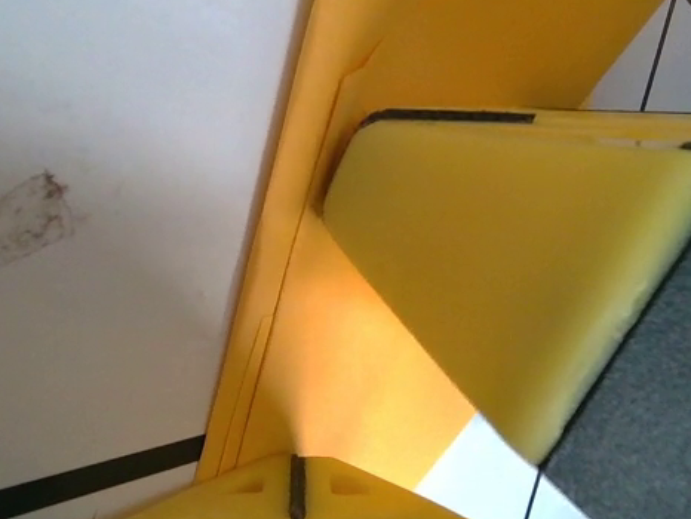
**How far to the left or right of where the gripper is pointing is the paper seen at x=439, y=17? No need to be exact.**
0.02 m right

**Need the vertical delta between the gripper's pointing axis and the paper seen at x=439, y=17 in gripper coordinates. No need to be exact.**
0.07 m up

